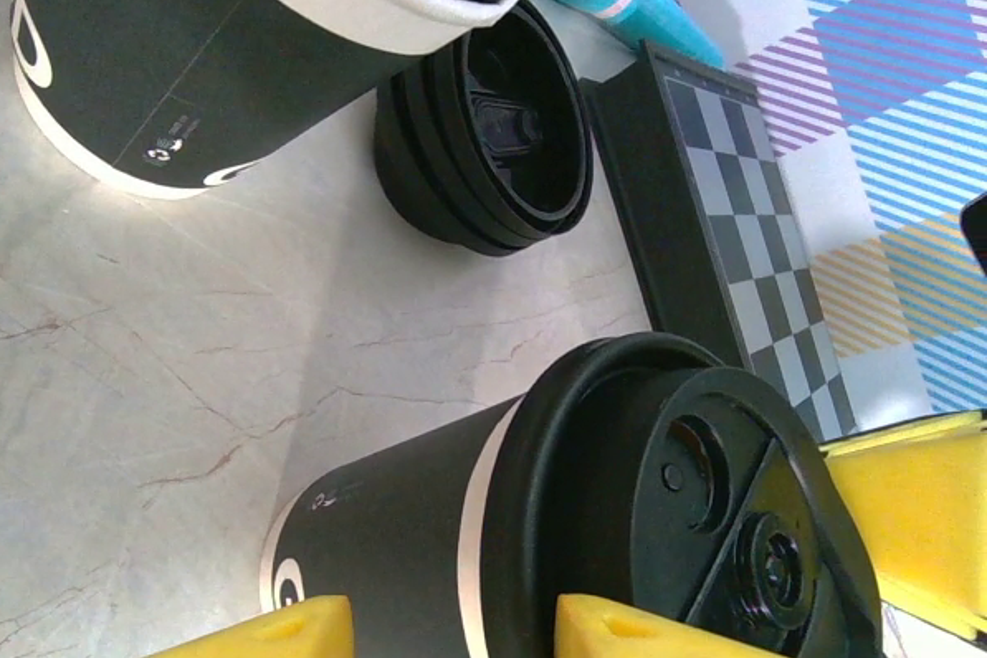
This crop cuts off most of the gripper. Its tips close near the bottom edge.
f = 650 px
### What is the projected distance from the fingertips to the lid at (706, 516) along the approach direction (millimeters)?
19 millimeters

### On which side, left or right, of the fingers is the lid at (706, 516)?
right

